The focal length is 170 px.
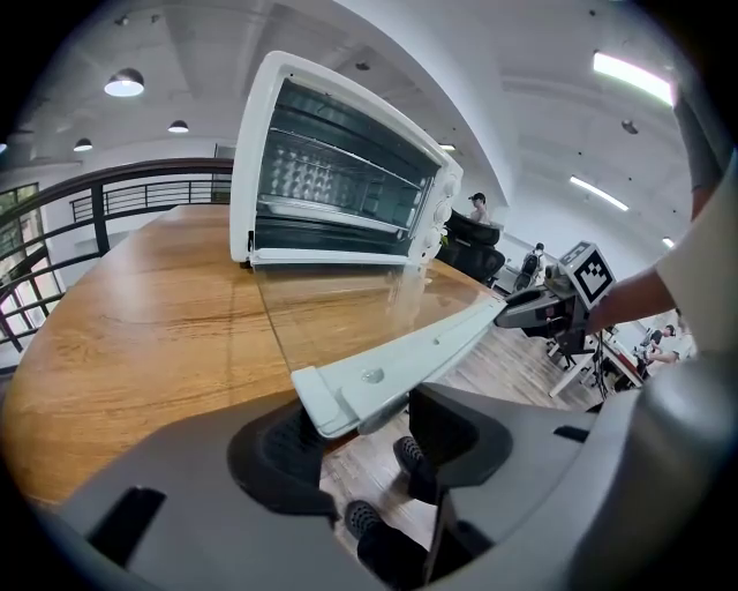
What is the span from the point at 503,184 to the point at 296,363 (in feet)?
14.50

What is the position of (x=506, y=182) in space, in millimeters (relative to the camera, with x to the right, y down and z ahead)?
(2930, -2431, 2693)

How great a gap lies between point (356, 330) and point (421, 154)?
1.106ft

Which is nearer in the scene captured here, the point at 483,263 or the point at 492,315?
the point at 492,315

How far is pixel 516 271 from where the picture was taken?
3.44 meters

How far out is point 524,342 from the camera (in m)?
1.97

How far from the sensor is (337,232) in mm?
327

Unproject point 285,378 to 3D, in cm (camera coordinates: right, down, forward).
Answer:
(-6.0, 5.8, 11.4)

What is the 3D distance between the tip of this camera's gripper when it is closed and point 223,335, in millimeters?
135

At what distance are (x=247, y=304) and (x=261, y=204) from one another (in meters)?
0.13

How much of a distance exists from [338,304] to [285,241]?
0.455 ft

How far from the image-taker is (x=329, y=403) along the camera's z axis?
6.3 centimetres

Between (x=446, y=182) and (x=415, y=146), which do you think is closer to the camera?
(x=415, y=146)

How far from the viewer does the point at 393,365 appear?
9.0cm

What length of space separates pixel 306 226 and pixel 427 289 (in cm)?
25.5

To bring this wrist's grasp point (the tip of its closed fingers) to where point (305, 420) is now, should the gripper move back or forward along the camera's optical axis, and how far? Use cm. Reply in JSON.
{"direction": "back", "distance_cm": 4.7}

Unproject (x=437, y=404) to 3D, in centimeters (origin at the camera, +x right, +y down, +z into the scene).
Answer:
(3.0, 4.6, 6.6)

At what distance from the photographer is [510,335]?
2043mm

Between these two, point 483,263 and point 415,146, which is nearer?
point 415,146

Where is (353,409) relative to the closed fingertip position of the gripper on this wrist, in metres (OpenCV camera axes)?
(-0.014, -0.009, -0.047)

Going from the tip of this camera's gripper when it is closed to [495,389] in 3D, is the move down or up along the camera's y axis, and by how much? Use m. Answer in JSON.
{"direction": "down", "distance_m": 0.690}

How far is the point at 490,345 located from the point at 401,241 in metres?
1.95

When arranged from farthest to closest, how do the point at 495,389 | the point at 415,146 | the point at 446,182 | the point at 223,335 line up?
the point at 495,389 > the point at 446,182 > the point at 415,146 > the point at 223,335

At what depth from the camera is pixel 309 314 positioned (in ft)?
0.60

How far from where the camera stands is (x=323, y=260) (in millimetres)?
254

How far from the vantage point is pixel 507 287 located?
147.40 inches

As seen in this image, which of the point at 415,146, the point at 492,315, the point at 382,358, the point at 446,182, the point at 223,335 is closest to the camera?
the point at 382,358
